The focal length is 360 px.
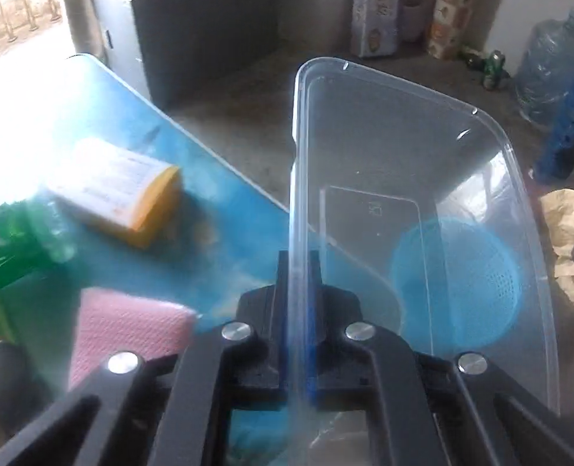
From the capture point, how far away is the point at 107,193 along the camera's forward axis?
0.28 m

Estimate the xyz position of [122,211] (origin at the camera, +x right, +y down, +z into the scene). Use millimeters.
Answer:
(-132, -14, 270)

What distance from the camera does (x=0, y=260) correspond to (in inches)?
8.64

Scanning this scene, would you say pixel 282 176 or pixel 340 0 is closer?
pixel 282 176

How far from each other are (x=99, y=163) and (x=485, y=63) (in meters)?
1.51

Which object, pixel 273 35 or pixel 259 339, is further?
pixel 273 35

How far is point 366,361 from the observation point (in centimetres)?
7.8

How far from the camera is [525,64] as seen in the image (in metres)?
1.03

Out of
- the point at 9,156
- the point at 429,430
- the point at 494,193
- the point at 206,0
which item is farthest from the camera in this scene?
the point at 206,0

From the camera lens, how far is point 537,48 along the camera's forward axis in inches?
36.90

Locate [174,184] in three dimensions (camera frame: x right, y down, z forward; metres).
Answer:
(-0.097, -0.040, 0.302)

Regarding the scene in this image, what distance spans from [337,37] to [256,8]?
374 millimetres

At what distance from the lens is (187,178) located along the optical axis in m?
0.33

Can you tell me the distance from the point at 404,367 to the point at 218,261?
229 millimetres

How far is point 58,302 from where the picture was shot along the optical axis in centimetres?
25.6

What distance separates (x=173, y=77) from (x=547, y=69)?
50.90 inches

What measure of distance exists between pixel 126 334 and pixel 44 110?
0.35 meters

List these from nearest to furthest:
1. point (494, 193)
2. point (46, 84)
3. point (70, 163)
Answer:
point (494, 193) → point (70, 163) → point (46, 84)

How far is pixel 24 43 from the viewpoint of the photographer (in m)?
1.36

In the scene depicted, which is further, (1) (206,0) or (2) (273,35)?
(2) (273,35)

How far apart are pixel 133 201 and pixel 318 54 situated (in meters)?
1.21

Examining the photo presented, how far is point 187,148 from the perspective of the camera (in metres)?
0.35

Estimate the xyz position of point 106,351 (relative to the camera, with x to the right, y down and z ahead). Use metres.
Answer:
(-0.119, 0.083, 0.212)
